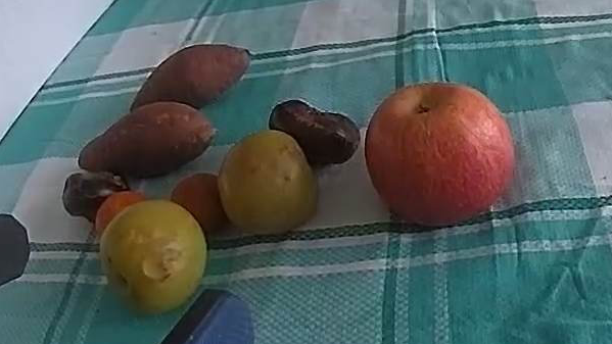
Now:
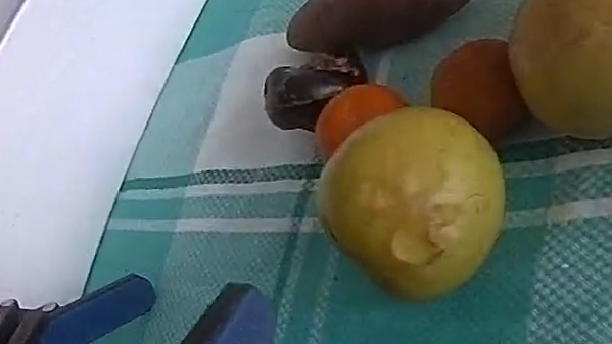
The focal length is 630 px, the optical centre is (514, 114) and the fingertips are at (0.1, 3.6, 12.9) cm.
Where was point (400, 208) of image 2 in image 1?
[149, 246]
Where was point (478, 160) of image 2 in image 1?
[193, 232]
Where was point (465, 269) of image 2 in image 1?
[180, 295]
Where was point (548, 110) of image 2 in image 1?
[234, 213]
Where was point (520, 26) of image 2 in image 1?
[225, 166]
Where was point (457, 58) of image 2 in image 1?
[187, 182]
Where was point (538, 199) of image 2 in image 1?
[225, 269]
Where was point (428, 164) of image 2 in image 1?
[167, 226]
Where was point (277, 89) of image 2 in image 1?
[73, 187]
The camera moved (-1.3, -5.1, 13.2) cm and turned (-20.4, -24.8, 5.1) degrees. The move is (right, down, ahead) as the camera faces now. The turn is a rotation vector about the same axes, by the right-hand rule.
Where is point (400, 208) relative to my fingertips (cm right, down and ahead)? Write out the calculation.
Same point in image 1: (149, 246)
Lens distortion: too large to triangulate
Depth by eye: about 14.9 cm
Right of the camera = (x - centre x) * depth / focal length = (400 - 514) * 14.9 / 630 = -2.7 cm
Down from the camera = (y - centre y) * depth / focal length = (208 - 114) * 14.9 / 630 = 2.2 cm
Offset = (right, down, depth) - fingertips = (-2.7, 2.2, 14.9) - (0.1, 3.6, 12.9) = (-2.8, -1.4, 2.0) cm
If I closed now, would that point be between the fingertips? no
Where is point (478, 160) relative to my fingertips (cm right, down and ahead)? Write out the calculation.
Same point in image 1: (193, 232)
Lens distortion: too large to triangulate
Depth by eye: about 16.1 cm
Right of the camera = (x - centre x) * depth / focal length = (478 - 514) * 16.1 / 630 = -0.9 cm
Down from the camera = (y - centre y) * depth / focal length = (160 - 114) * 16.1 / 630 = 1.2 cm
Offset = (right, down, depth) - fingertips = (-0.9, 1.2, 16.1) - (0.1, 3.6, 12.9) = (-1.0, -2.4, 3.2) cm
If I closed now, would that point be between the fingertips? no
